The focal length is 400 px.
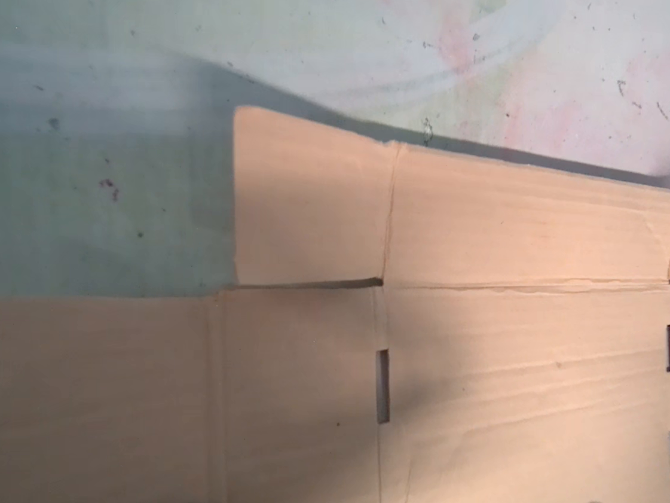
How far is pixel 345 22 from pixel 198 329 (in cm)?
9.4

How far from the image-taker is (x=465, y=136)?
0.14 metres

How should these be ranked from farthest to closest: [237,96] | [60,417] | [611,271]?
[611,271] → [237,96] → [60,417]

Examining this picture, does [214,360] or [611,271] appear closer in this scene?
[214,360]

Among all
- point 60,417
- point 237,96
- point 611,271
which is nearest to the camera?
point 60,417

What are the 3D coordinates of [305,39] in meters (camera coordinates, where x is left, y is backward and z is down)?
(0.007, -0.125, -0.056)

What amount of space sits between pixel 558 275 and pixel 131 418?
0.14 metres

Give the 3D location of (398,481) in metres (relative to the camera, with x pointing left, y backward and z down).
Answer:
(-0.019, -0.111, 0.063)

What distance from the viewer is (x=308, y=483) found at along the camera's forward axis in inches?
4.09

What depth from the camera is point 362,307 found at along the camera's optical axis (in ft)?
0.37

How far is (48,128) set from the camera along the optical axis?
0.10m

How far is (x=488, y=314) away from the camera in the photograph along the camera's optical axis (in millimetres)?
127

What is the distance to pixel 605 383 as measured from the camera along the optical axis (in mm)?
142

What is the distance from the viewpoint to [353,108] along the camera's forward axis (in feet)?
0.41

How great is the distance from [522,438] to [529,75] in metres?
0.13

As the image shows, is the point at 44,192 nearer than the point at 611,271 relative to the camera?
Yes

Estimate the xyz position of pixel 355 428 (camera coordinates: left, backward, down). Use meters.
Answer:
(-0.006, -0.109, 0.046)

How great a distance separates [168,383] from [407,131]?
95 millimetres

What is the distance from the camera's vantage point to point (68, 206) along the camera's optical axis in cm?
10.2

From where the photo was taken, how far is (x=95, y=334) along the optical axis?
97 mm

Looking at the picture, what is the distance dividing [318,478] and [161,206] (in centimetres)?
7.6

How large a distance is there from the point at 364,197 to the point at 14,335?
82 mm

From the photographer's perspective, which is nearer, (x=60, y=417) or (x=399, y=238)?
(x=60, y=417)
